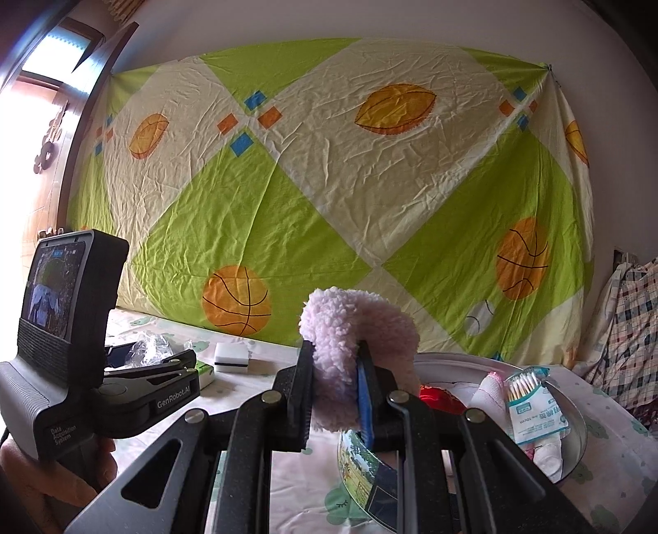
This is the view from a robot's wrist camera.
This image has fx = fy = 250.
Estimate how far the point at (115,317) lies from the point at (151,257) in the physical scene.
a. 20.7 cm
b. 33.1 cm
c. 13.0 cm
-> a
How far away does the point at (154,306) sit from the point where this was shot?
a. 48.3 cm
b. 102.6 cm
-> a
camera to the point at (250,331) distance pls
a. 33.4 cm
b. 67.9 cm
c. 47.7 cm
-> c
How far is the point at (223,315) from where the picture was taken?
a. 22.8 cm
b. 46.3 cm
-> b
How far off is the point at (115,317) from whoever took this picture?
a. 80.0 cm
b. 45.9 cm
-> b
